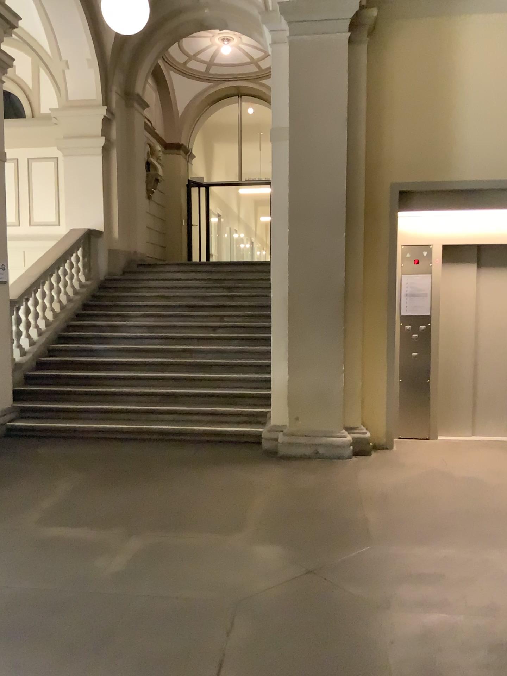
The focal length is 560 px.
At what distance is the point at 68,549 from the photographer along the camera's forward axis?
11.3ft

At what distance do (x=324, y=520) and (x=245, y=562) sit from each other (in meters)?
0.81

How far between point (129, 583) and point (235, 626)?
0.70 m

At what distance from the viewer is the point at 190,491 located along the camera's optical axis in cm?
445

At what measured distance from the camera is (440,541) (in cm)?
354

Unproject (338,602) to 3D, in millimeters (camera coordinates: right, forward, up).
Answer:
(434, 2855, -1376)

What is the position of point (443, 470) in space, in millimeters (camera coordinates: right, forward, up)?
(1673, 4926, -1220)

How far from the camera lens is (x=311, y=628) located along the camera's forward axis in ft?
8.65

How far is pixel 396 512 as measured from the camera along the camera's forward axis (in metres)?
4.00

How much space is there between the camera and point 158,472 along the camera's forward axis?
4883 millimetres

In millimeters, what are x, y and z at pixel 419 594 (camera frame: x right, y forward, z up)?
(871, 2930, -1371)

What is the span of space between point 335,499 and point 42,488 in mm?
2298

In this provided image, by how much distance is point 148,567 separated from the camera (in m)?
3.22

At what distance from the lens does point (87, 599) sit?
114 inches

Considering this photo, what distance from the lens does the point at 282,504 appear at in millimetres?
4172
